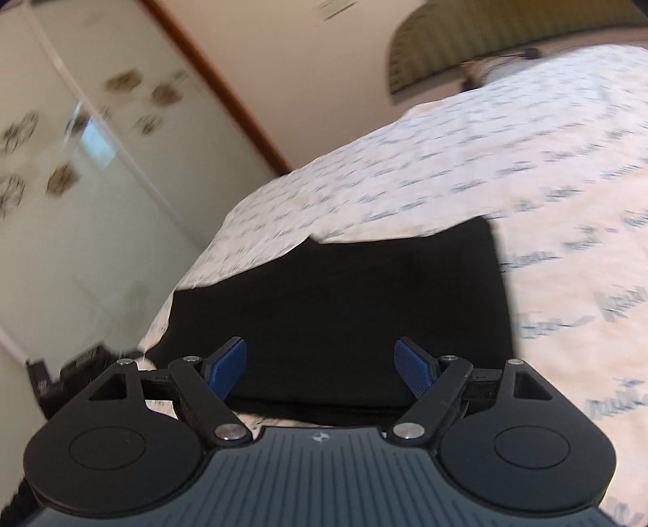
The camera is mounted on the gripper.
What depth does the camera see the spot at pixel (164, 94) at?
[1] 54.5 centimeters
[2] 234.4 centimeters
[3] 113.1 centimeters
3
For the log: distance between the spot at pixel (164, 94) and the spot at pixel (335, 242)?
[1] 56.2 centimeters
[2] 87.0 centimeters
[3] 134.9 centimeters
3
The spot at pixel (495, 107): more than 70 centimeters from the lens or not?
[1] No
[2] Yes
1
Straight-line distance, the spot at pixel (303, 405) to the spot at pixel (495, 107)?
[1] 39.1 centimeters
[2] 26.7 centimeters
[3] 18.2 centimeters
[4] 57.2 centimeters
4
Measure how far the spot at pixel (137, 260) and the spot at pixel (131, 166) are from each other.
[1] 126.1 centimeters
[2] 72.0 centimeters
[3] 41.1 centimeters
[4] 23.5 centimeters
3
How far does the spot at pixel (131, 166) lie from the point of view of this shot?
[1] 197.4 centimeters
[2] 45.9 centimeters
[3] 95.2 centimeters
3
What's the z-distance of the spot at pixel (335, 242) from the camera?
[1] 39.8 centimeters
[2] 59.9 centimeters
1
